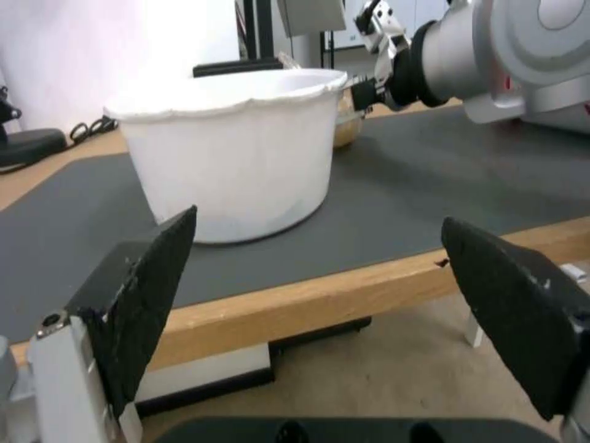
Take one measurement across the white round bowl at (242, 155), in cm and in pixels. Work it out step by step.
Real size ≈ 17.5 cm
Opposite edges: (135, 168), (331, 146)
Apparent size = √((331 − 135)² + (168 − 146)²) = 197 px
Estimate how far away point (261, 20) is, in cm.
86.7
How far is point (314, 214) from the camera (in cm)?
30.1
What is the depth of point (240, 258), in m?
0.254
